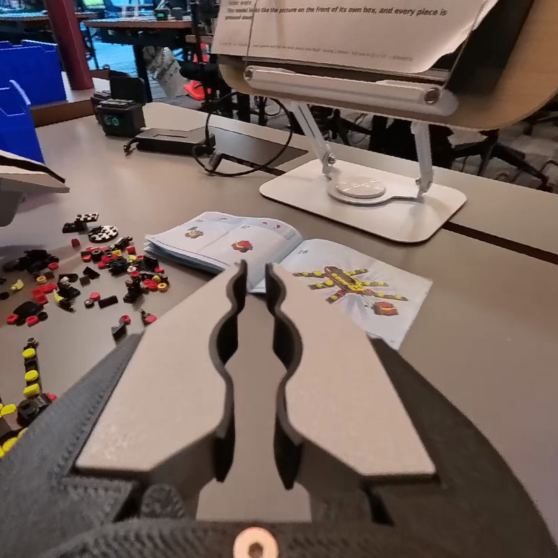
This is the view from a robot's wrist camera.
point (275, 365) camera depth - 25.9cm
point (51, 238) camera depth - 39.6cm
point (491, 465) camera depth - 6.6cm
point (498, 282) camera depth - 34.3cm
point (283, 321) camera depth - 10.2cm
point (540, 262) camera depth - 36.9cm
